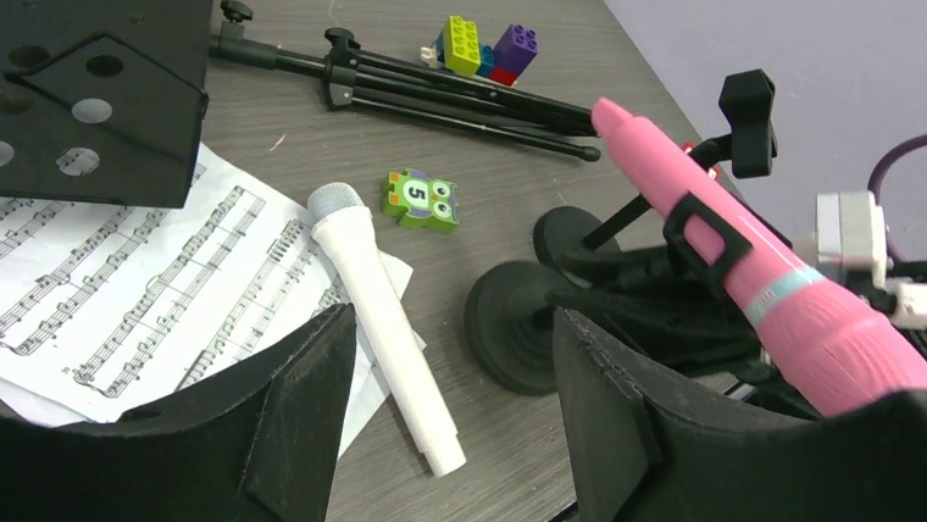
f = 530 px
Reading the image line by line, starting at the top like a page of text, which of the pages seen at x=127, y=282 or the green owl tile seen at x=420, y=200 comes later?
the pages
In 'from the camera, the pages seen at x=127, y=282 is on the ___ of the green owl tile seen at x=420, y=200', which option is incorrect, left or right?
right
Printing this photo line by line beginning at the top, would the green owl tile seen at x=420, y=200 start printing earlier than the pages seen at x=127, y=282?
yes
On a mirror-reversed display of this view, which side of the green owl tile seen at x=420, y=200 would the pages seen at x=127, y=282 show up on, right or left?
right
